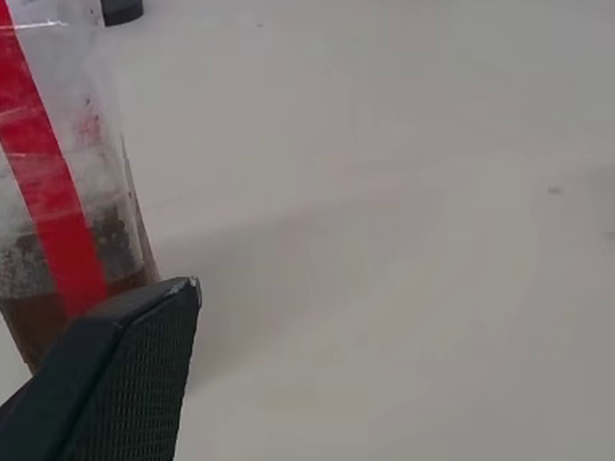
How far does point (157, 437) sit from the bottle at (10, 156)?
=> The direct distance between the bottle at (10, 156) and point (157, 437) works out to 107 millimetres.
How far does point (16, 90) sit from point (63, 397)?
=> The direct distance between point (63, 397) and point (16, 90) works out to 111 millimetres.
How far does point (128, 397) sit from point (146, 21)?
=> The direct distance between point (146, 21) and point (128, 397) works out to 514 millimetres.
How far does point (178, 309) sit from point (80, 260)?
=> The direct distance between point (80, 260) and point (178, 309) works out to 103 millimetres.
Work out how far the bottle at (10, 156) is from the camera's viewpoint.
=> The distance from the camera to the bottle at (10, 156) is 164 millimetres.
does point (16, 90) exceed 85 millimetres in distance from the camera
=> Yes.
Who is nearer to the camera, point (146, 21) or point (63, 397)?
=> Between point (146, 21) and point (63, 397), the one closer to the camera is point (63, 397).
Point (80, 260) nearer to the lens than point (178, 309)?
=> No.
